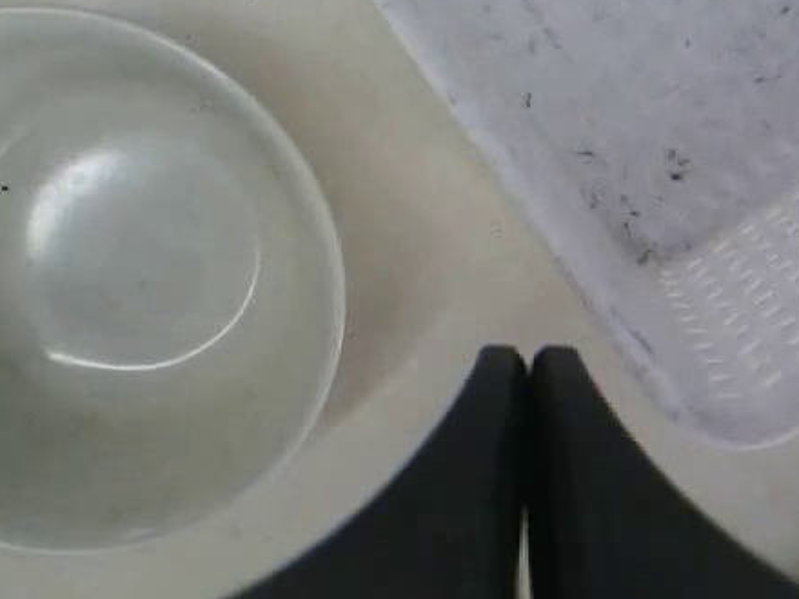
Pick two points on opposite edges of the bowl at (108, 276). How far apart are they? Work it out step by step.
True size ≈ 13.3 cm
Edges: (135, 28), (135, 541)
Size in pixels = 541 − 28 = 513 px
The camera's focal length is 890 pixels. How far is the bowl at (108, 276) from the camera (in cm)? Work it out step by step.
Depth = focal length × true size ÷ size in pixels = 890 × 13.3 ÷ 513 = 23.1 cm
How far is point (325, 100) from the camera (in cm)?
25.0
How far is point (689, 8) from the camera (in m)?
0.249
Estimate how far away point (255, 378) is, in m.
0.262
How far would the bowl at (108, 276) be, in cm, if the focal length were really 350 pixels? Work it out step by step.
Depth = focal length × true size ÷ size in pixels = 350 × 13.3 ÷ 513 = 9.1 cm
